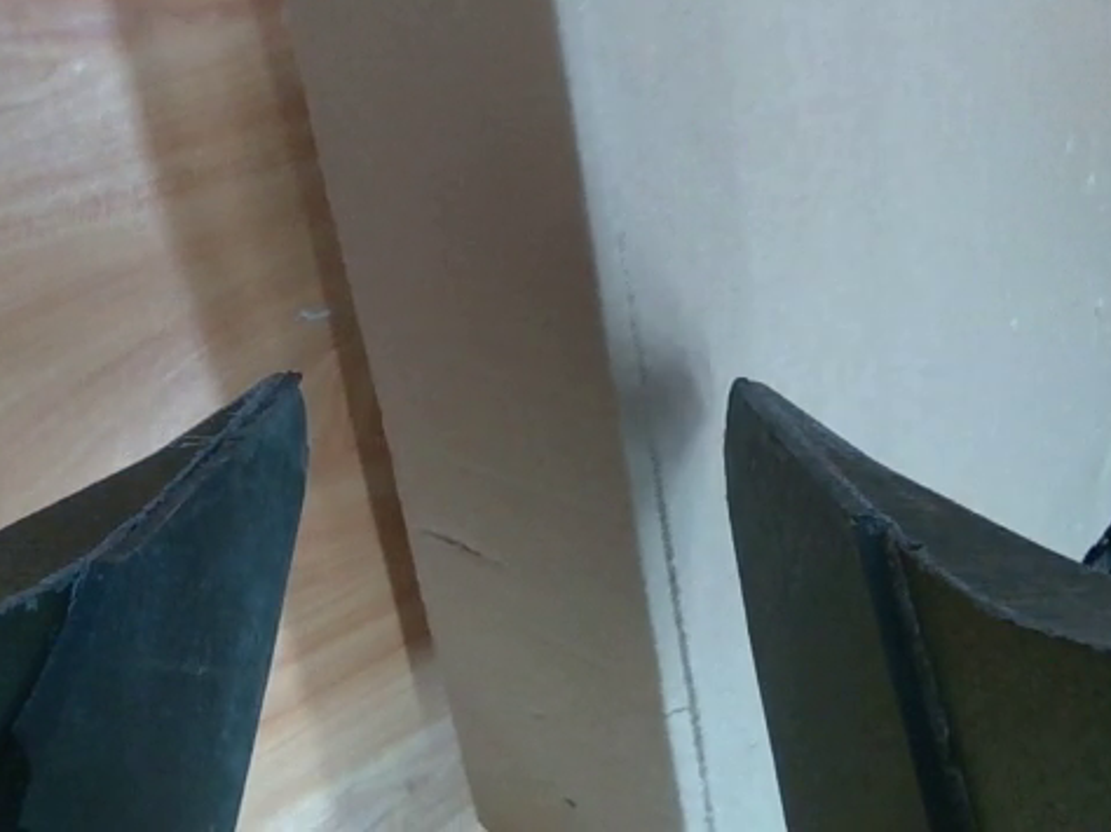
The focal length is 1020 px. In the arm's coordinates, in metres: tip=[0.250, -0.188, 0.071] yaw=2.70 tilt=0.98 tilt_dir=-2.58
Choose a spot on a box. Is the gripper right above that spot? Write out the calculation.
Box: pixel (727, 76)
Spot straight below the gripper: (435, 375)
Error right in the image ~ 0.033 m
Error up in the image ~ 0.049 m
Image right, in the arm's axes = (cos(yaw), sin(yaw)) = (cos(2.70), sin(2.70)) = (-0.904, 0.427)
Image up, in the arm's axes = (-sin(yaw), cos(yaw)) = (-0.427, -0.904)
Move = error right * image right + error up * image up = 0.033 * (-0.904, 0.427) + 0.049 * (-0.427, -0.904) = (-0.051, -0.030) m
Goal = tip + move = (0.250, -0.188) + (-0.051, -0.030) = (0.199, -0.218) m
Distance to move = sqrt((-0.051)**2 + (-0.030)**2) = 0.059 m
Lined up (within 0.02 m)? 0.059 >= 0.02, so no
